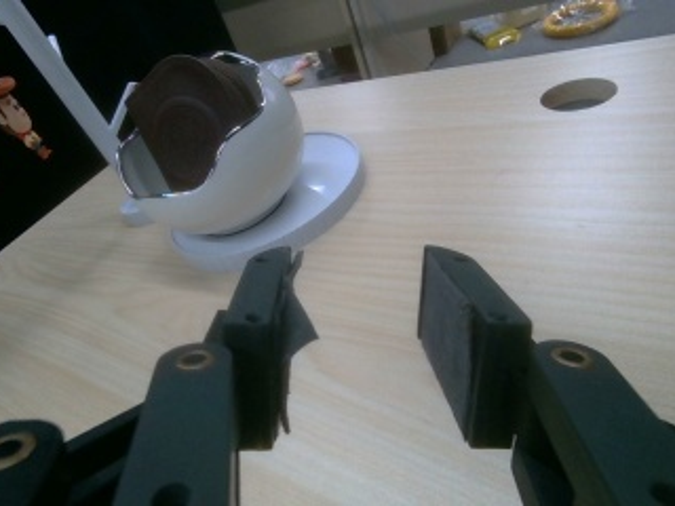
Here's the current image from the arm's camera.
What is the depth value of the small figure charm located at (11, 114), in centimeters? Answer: 37.0 centimeters
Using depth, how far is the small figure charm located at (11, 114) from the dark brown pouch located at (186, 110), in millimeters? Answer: 193 millimeters
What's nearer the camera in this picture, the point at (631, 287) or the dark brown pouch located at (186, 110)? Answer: The point at (631, 287)
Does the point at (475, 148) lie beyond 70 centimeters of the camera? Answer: No
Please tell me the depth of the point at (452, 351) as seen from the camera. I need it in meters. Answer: 0.086 meters
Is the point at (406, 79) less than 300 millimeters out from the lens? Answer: No
